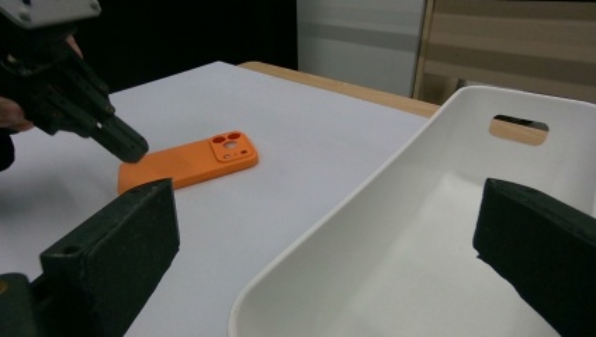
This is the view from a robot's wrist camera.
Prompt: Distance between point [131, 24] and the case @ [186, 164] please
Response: Approx. 92.3 cm.

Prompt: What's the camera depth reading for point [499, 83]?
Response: Approx. 122.5 cm.

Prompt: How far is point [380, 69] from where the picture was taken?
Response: Approx. 152.1 cm.

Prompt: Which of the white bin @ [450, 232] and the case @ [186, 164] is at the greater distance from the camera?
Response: The case.

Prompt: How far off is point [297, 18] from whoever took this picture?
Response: Approx. 168.1 cm.

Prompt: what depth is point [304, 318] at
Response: Approx. 16.0 cm.

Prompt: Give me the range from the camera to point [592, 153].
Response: Approx. 21.8 cm.

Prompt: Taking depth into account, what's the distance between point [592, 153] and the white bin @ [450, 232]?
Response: Approx. 11.2 cm.

